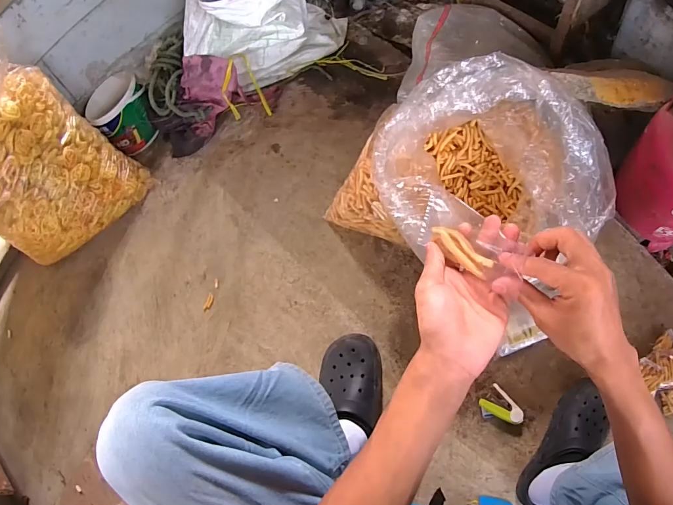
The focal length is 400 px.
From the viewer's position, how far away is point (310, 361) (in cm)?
77.5

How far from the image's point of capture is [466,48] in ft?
2.588

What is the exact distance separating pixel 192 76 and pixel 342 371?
2.644 feet

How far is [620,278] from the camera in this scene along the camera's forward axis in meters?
0.694

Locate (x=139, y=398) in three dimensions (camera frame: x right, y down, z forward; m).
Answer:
(-0.182, 0.125, 0.313)

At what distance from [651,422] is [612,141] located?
73.4cm

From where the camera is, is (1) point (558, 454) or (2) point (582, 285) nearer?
(2) point (582, 285)

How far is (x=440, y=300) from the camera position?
32.9cm

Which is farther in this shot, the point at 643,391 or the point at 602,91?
the point at 602,91

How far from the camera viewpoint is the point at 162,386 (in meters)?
0.357

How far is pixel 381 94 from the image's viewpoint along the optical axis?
973 millimetres

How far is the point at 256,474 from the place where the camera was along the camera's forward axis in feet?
1.098

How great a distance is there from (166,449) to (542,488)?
0.586m

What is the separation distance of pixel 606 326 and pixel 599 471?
0.363 m

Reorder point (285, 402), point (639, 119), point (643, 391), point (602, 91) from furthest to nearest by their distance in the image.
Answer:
point (639, 119) → point (602, 91) → point (285, 402) → point (643, 391)

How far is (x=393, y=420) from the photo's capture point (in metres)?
0.330

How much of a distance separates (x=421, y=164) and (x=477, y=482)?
0.583m

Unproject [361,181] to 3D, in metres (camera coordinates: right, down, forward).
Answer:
(0.043, -0.128, 0.728)

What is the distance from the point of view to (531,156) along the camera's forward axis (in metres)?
0.570

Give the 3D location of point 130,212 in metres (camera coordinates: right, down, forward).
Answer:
(-0.573, -0.110, 1.003)

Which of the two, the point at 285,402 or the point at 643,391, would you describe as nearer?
the point at 643,391

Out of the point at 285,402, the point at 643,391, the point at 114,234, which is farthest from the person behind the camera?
the point at 114,234

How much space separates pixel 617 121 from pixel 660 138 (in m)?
0.269
